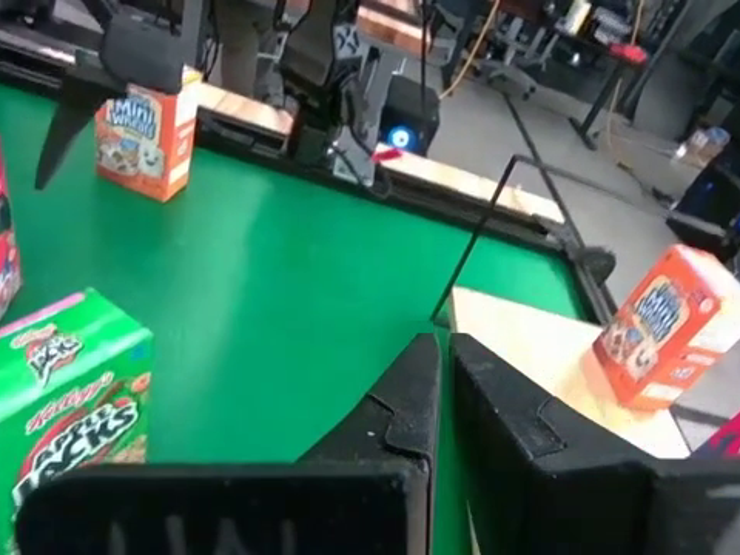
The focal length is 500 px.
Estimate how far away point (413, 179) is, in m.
0.660
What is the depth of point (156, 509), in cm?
3.5
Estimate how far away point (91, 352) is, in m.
0.201
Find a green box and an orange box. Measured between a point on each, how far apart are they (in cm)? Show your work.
Green box: pixel (33, 398), depth ≈ 18.1 cm
Orange box: pixel (688, 315), depth ≈ 36.9 cm
Gap in the image plane ≈ 34.6 cm
Depth gap = 36.9 - 18.1 = 18.8 cm
Distance = sqrt(gap in the image plane^2 + depth gap^2) = sqrt(34.6^2 + 18.8^2) = 39.4 cm
